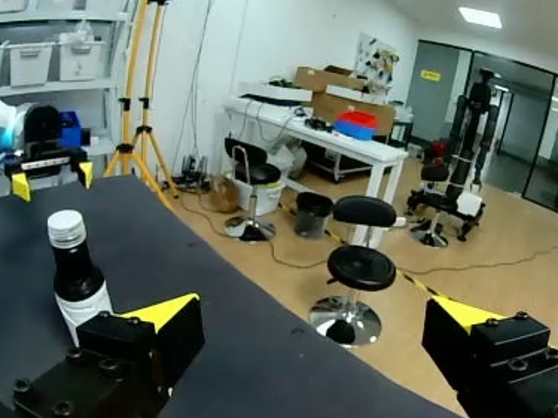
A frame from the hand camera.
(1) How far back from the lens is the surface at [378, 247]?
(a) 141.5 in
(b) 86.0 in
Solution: b
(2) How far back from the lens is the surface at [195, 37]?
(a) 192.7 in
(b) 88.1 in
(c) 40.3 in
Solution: b
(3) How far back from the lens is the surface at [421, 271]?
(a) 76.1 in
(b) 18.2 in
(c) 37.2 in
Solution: a
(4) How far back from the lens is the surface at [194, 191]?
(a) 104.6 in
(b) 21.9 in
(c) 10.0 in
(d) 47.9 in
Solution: a
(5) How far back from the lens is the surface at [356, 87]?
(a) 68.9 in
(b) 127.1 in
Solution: b
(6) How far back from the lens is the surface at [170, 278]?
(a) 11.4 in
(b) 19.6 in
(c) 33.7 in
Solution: b
